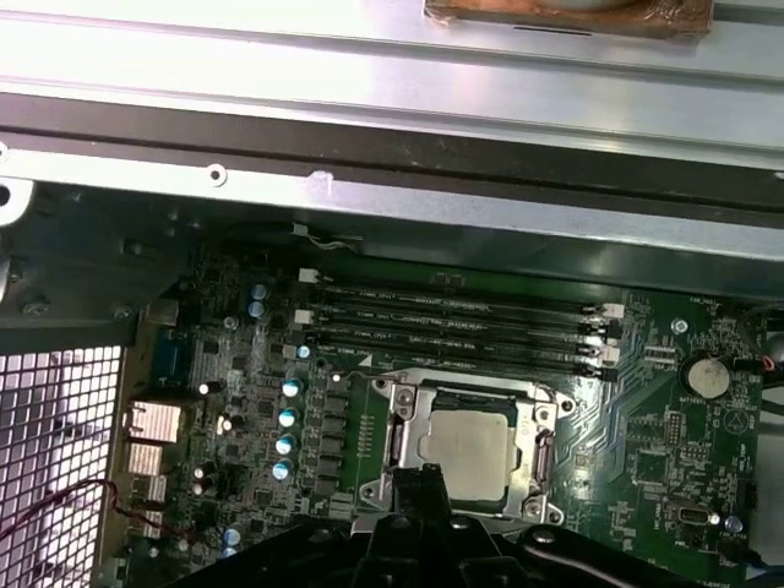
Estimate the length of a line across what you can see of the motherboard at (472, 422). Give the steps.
Physical size: about 28.3 cm
Edge pixels: (178, 410), (756, 435)
Size in the image = sqrt((756 - 178)^2 + (435 - 410)^2) = 579 px
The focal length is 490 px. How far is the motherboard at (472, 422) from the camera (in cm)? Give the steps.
Depth = focal length * physical size / size in the image = 490 * 28.3 / 579 = 23.9 cm
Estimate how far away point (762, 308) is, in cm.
24.1
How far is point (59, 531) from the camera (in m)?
0.190
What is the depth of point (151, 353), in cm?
23.9
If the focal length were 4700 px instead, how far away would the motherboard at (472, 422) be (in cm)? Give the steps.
Depth = focal length * physical size / size in the image = 4700 * 28.3 / 579 = 229.7 cm
